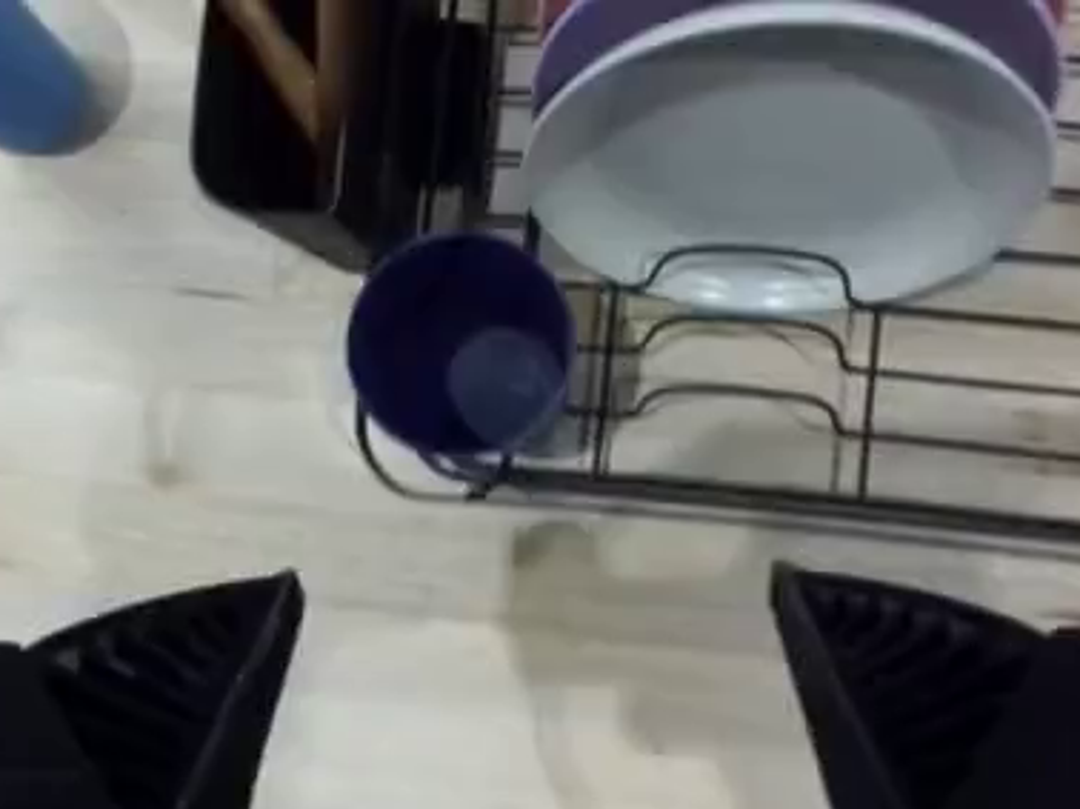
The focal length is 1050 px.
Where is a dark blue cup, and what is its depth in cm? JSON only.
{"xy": [461, 350], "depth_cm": 43.9}
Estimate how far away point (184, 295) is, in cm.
47.7
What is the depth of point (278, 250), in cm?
47.4
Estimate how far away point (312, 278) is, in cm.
47.2
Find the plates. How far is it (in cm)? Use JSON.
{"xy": [790, 144], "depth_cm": 36.6}
